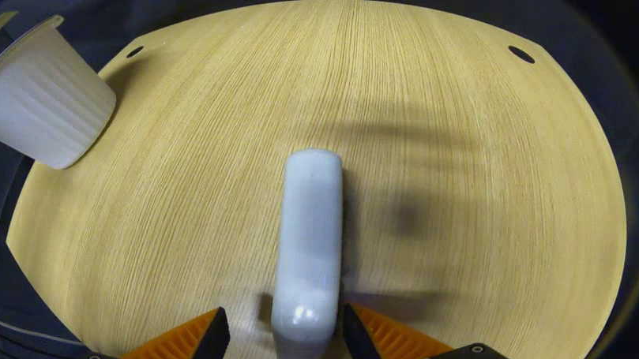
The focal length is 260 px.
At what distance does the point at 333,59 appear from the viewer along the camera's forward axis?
0.830 ft

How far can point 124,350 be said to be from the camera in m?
0.12

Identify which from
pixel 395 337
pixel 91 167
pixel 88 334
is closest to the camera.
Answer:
pixel 395 337

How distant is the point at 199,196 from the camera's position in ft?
0.63

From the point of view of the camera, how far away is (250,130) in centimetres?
21.8

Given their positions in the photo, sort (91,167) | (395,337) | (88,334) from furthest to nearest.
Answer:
(91,167) > (88,334) > (395,337)

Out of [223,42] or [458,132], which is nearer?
[458,132]

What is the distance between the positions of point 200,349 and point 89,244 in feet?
0.74

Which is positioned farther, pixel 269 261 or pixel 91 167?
pixel 91 167

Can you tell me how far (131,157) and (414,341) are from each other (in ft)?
1.03

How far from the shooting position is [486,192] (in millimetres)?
169

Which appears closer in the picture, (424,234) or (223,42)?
(424,234)

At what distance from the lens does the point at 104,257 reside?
0.569ft

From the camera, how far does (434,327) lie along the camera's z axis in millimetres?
130

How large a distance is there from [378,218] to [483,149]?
0.12 meters

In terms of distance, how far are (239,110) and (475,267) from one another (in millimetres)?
254

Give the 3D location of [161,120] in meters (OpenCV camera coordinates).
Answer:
(-0.179, -0.084, 0.245)

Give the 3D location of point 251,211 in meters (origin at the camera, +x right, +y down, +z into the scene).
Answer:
(-0.050, 0.027, 0.182)

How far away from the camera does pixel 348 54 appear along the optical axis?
25.5 cm

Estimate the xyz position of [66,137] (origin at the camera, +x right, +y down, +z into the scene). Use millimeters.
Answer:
(-333, -79, 207)

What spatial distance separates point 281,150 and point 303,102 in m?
0.06

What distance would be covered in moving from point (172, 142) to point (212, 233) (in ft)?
0.41

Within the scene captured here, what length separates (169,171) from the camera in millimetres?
209
